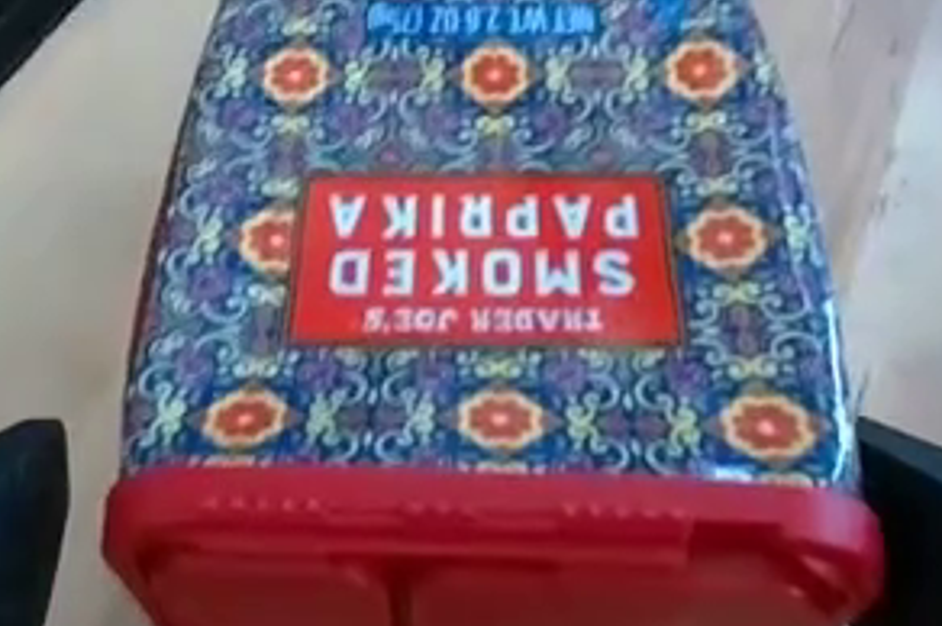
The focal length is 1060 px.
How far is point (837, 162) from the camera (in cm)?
15.9
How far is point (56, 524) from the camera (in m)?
0.10
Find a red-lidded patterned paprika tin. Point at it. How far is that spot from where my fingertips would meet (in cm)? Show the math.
Where the fingertips would meet: at (464, 474), depth ≈ 10.9 cm
Red-lidded patterned paprika tin: at (488, 301), depth ≈ 9.8 cm
Forward = object depth - fingertip depth = 9.8 - 10.9 = -1.1 cm
Right of the fingertips ≈ 0.1 cm
Down from the fingertips ≈ -1.8 cm
Straight-line distance = √(forward² + right² + down²) = √((-1.1)² + 0.1² + (-1.8)²) = 2.1 cm
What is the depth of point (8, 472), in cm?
9.2
